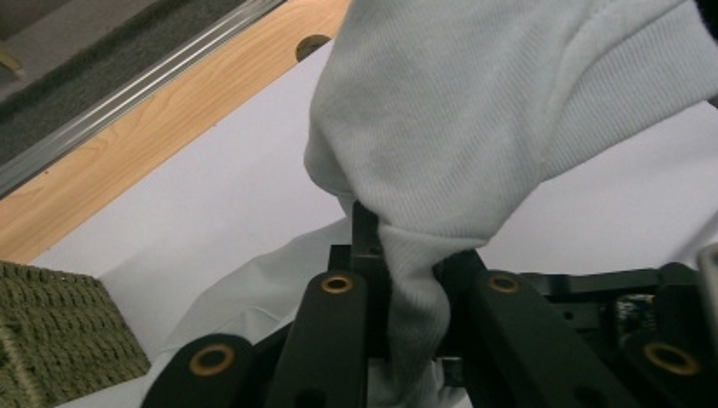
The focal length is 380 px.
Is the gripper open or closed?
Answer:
Closed on some fabric
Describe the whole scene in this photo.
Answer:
A black gripper is holding a pale, ribbed piece of fabric above a white surface. A woven green basket sits at the lower left, and a light wooden edge runs across the upper left. Beyond the edge, a dark grey floor area is visible.
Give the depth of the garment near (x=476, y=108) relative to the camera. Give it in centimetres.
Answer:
7.9 cm.
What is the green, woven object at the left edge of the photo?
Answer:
It is a woven basket.
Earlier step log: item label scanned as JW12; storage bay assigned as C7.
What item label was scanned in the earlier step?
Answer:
JW12
